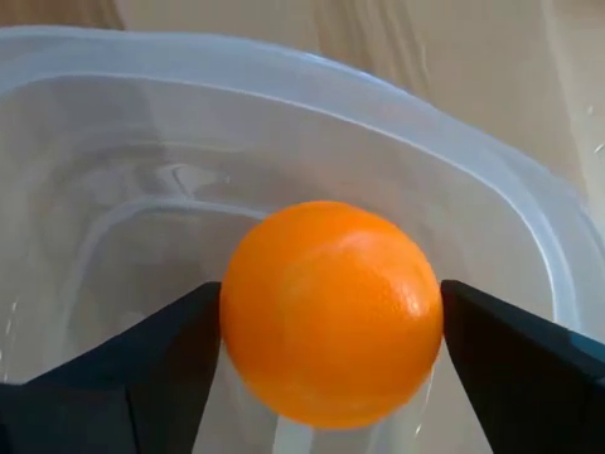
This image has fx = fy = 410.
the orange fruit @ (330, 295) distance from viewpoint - 0.09 meters
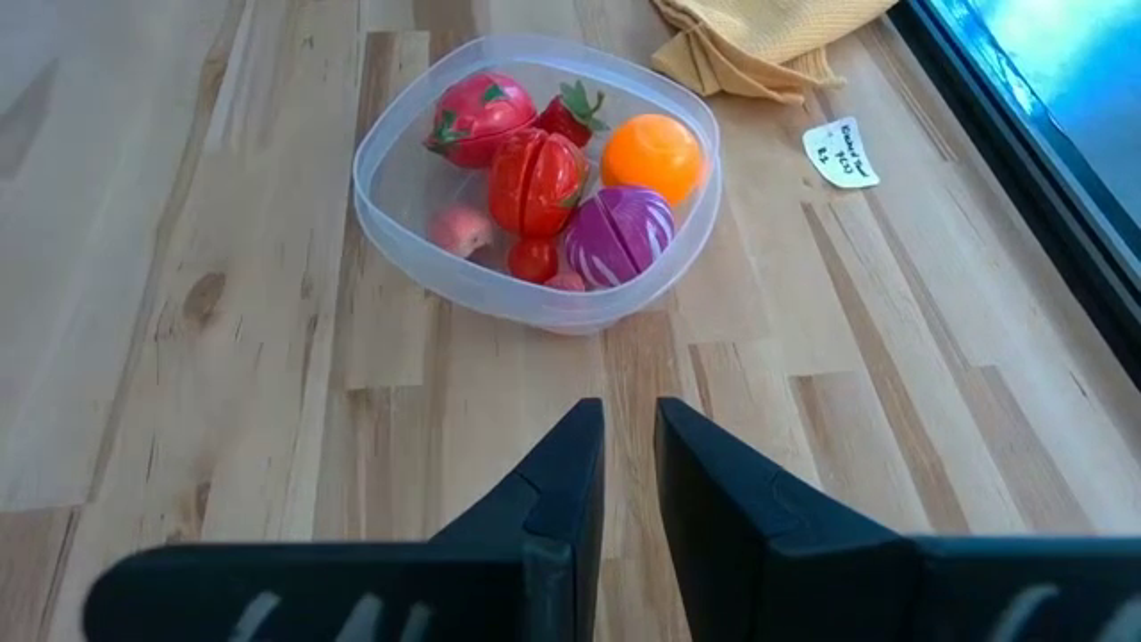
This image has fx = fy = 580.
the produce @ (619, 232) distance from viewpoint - 0.28 meters
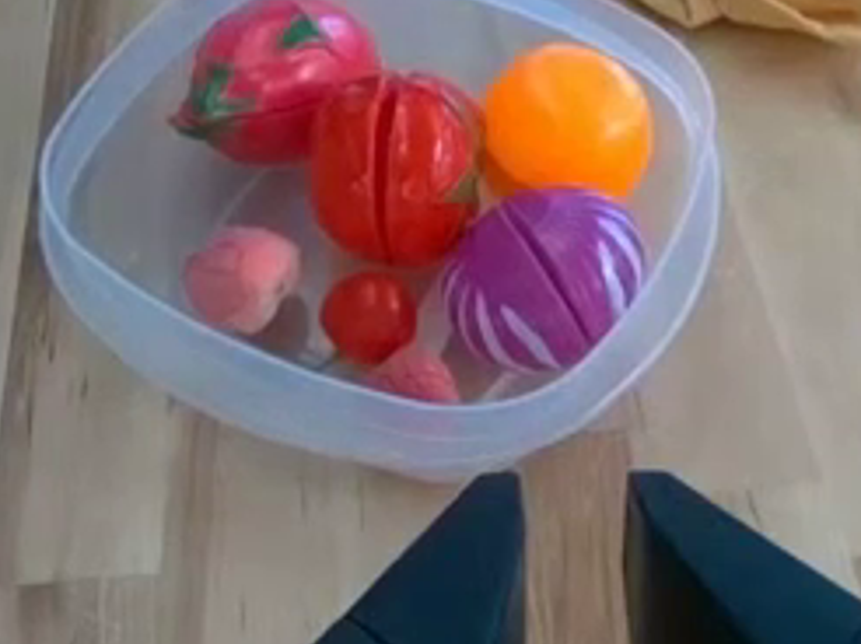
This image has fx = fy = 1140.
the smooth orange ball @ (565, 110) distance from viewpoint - 0.33 meters
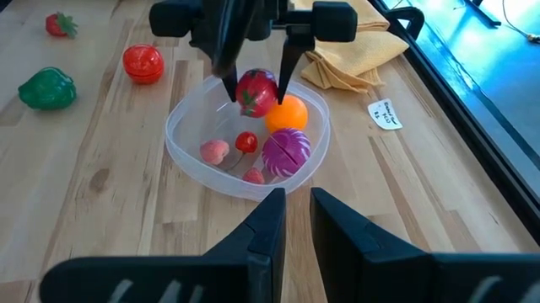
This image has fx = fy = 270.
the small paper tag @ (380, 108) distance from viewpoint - 0.42 meters
